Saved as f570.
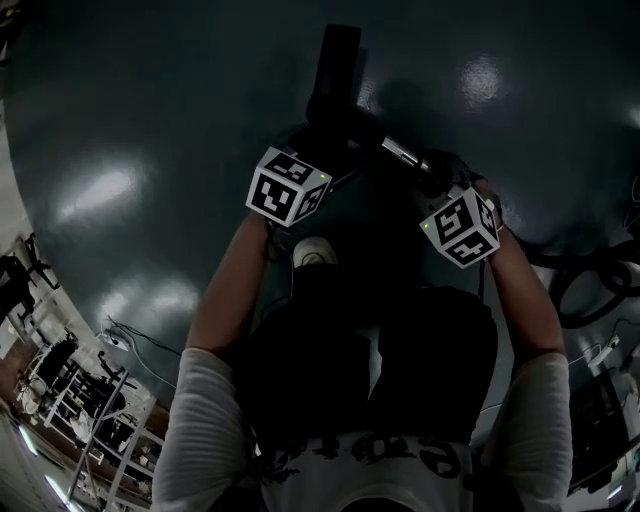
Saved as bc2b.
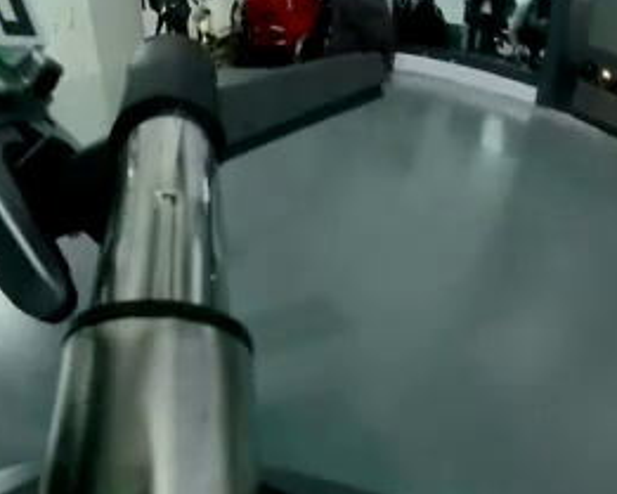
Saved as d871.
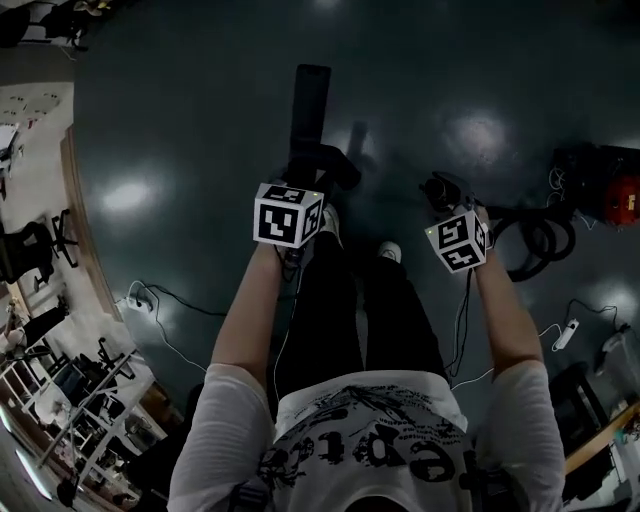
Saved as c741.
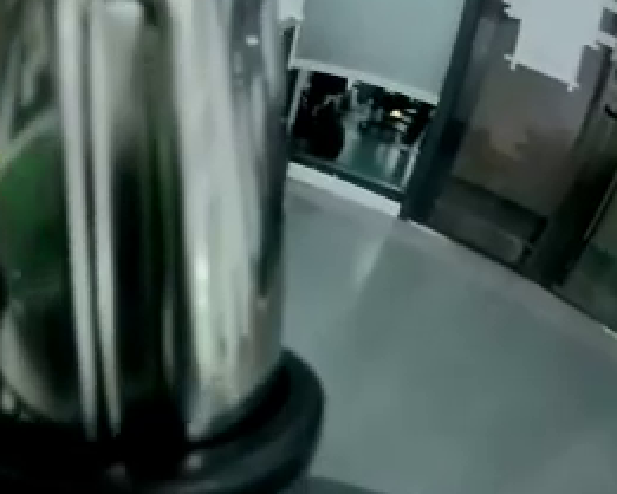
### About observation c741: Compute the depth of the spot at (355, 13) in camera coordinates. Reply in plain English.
The spot at (355, 13) sits 1923 millimeters from the camera.

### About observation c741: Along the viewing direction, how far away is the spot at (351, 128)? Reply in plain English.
From the lens, the spot at (351, 128) is about 2206 millimeters away.

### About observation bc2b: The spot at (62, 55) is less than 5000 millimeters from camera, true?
yes

